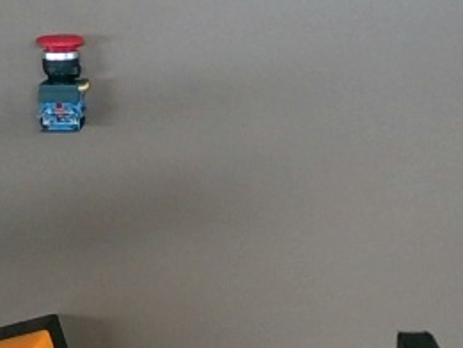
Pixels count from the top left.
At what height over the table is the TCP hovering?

I'd estimate 42.6 cm.

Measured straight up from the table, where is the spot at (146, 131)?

It's 0.0 cm up.

